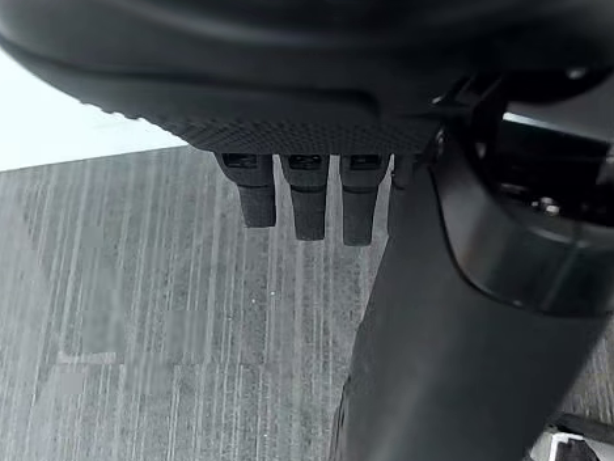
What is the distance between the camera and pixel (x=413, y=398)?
71 mm.
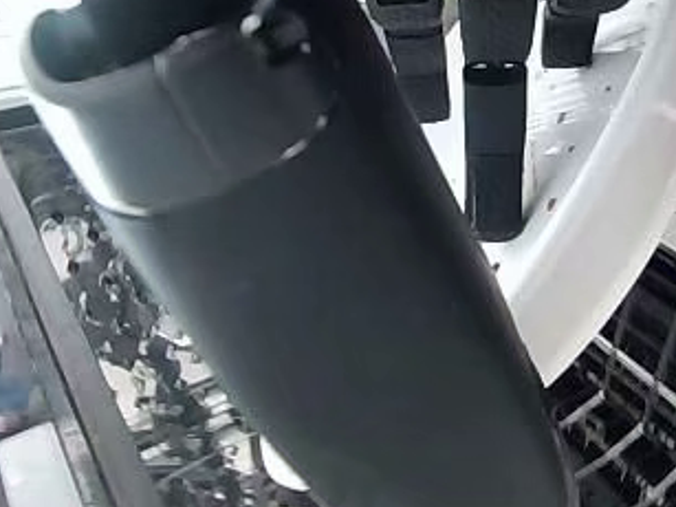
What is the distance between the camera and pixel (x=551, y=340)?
133 mm.
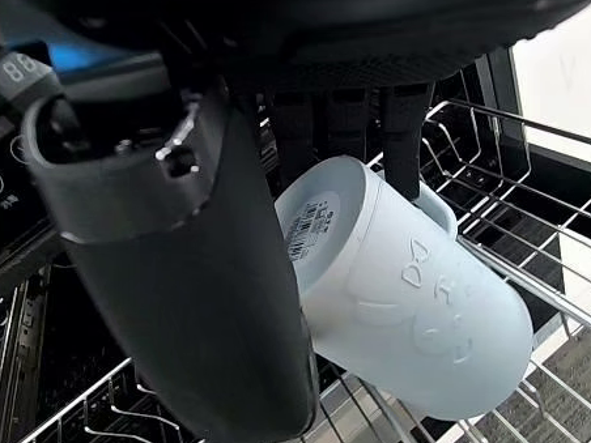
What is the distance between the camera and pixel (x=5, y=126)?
166 mm.
